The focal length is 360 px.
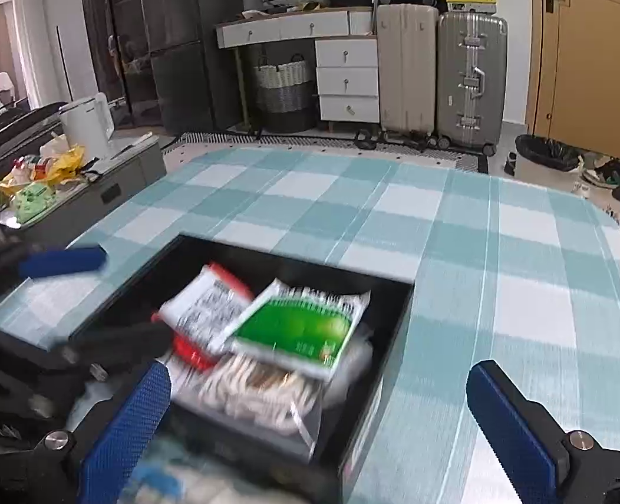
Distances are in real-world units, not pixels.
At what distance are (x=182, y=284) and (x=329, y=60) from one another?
1.811 m

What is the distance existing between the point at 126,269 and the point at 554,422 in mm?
388

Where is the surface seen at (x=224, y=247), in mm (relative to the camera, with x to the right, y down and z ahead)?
(-59, -3, 245)

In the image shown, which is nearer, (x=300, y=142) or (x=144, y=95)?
(x=300, y=142)

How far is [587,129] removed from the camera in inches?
65.61

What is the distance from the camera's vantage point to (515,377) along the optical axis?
0.213m

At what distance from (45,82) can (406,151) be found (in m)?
3.368

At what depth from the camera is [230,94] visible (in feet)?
7.182

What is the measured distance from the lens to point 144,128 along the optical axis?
256.7 centimetres

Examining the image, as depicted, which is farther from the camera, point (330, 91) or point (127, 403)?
point (330, 91)

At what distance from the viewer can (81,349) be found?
0.109m

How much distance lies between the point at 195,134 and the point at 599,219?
2385 mm

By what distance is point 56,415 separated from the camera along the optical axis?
0.086 m

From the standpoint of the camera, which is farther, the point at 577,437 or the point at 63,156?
the point at 63,156

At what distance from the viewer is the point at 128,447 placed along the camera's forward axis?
77 mm

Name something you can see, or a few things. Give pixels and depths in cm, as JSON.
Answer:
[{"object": "checked tablecloth", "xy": [507, 267], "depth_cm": 30.8}]

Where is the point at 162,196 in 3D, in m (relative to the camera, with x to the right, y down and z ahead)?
(-0.217, -0.083, 0.498)

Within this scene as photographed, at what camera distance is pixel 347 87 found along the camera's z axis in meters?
1.786
